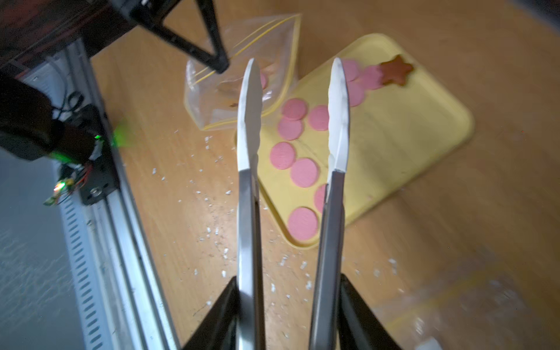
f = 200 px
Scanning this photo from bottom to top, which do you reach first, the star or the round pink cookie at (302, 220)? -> the round pink cookie
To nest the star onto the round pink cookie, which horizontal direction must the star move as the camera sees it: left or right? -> left
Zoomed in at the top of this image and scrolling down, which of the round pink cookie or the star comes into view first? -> the star
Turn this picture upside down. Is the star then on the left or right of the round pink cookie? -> left
